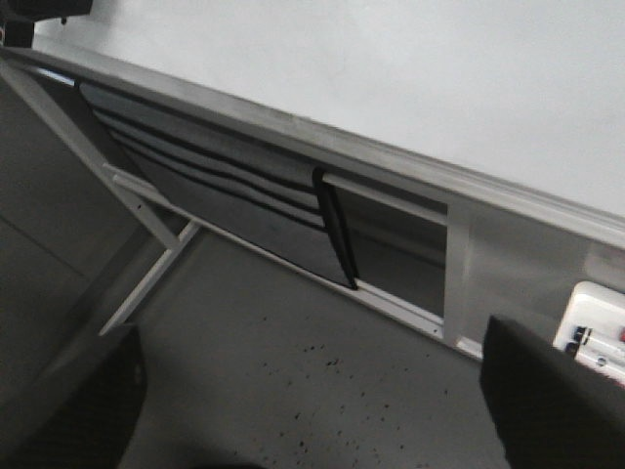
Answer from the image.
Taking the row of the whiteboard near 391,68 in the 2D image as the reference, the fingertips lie below it.
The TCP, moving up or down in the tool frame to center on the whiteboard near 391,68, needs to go 2.2 in up.
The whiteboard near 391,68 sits 9.5 in from the gripper's fingertips.
